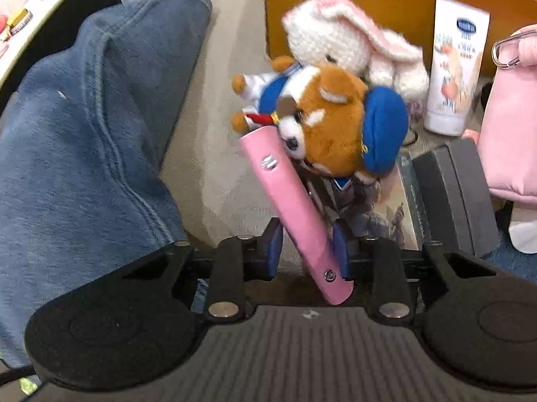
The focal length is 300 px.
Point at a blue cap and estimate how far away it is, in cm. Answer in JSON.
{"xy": [385, 125], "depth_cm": 15.0}
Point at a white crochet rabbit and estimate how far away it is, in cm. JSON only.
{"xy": [326, 28], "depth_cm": 16.6}
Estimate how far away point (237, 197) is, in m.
0.214
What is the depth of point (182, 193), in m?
0.211
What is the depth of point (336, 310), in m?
0.064
